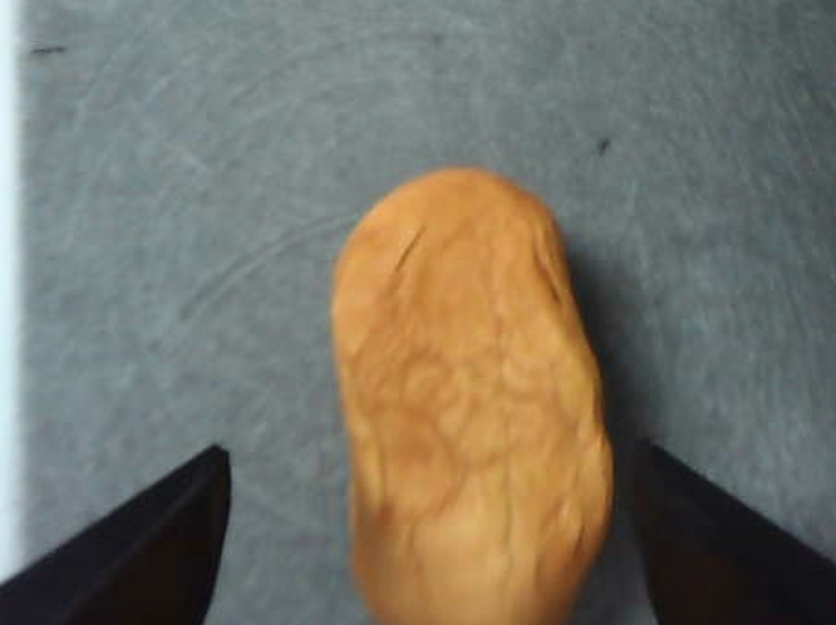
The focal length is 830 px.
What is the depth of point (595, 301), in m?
0.192
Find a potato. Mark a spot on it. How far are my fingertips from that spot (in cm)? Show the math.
Where the fingertips would meet: pixel (434, 471), depth: about 12.3 cm
Potato: pixel (464, 358), depth: about 14.5 cm
Ahead = object depth - fingertip depth = 14.5 - 12.3 = 2.2 cm
Right of the fingertips: about 0.5 cm
Down from the fingertips: about -1.4 cm
Distance = sqrt(ahead^2 + right^2 + down^2) = sqrt(2.2^2 + 0.5^2 + (-1.4)^2) = 2.7 cm
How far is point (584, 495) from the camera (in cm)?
14.0
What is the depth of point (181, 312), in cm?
19.6
